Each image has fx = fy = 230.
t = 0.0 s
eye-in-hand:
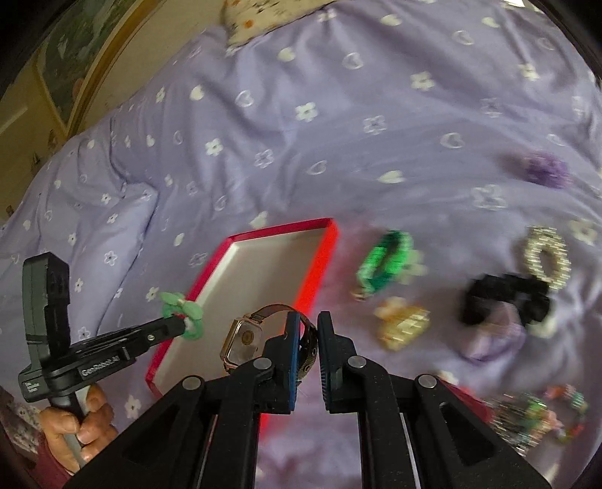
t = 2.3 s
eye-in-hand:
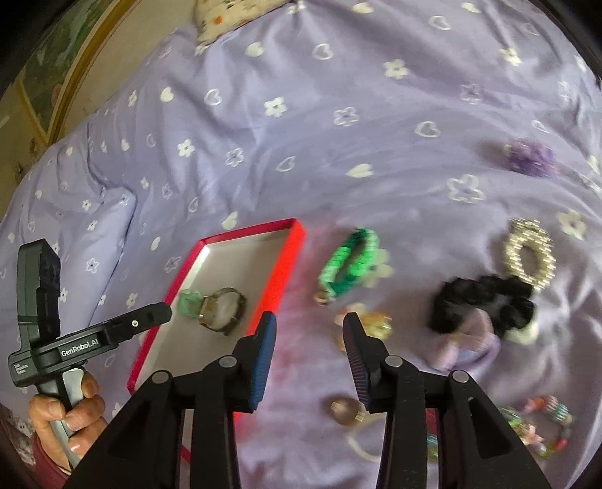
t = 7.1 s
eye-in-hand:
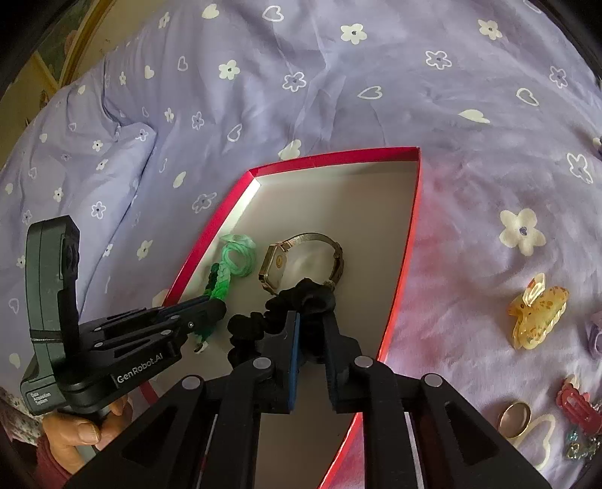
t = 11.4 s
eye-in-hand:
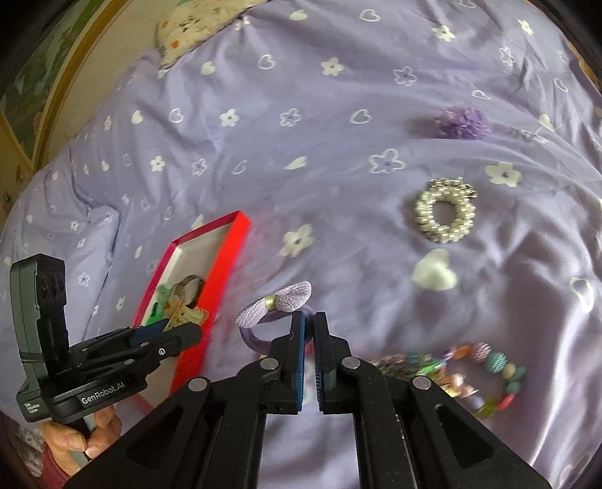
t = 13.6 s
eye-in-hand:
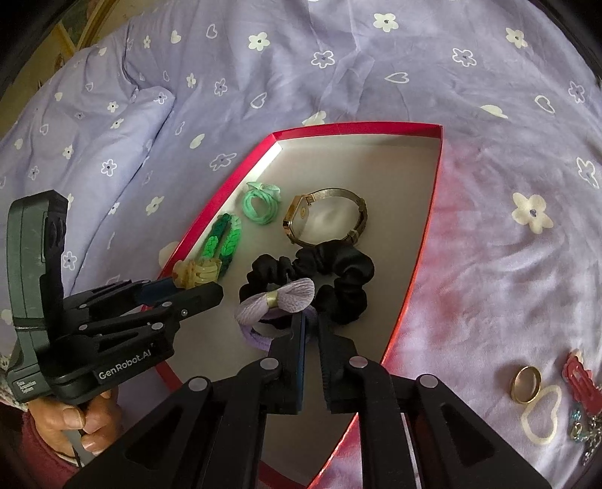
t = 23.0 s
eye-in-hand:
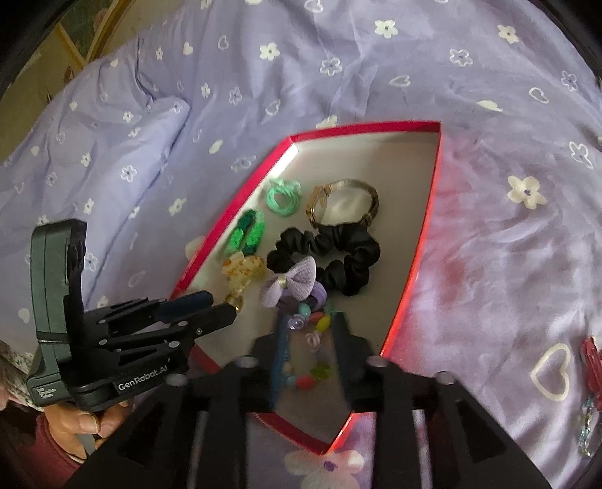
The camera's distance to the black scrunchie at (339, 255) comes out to 0.168 m.
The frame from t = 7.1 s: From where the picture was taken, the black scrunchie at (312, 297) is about 0.121 m away.
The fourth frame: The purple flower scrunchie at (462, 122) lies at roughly 0.201 m from the camera.
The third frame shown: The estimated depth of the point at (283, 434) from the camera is 0.113 m.
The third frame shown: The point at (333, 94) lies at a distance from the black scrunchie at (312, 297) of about 0.310 m.
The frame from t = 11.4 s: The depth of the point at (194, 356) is 0.204 m.
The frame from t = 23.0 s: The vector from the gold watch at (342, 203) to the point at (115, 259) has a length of 0.486 m.
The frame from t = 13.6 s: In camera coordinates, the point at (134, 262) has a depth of 0.264 m.
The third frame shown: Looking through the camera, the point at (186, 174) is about 0.382 m away.
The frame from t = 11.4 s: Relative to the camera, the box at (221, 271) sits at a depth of 0.262 m.
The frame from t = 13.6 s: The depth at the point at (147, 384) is 0.150 m.
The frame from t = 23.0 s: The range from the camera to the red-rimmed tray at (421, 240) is 0.121 m.
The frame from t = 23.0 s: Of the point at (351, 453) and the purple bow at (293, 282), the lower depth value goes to the point at (351, 453).
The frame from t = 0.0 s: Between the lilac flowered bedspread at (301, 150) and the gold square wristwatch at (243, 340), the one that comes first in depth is the gold square wristwatch.
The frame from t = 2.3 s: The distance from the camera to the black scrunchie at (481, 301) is 0.122 m.
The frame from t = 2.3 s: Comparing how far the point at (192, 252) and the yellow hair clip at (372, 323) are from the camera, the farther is the point at (192, 252).
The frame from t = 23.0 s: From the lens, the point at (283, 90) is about 0.358 m away.
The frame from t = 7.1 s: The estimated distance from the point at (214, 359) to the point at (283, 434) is 0.089 m.
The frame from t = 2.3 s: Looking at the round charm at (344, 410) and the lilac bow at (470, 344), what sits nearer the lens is the lilac bow.
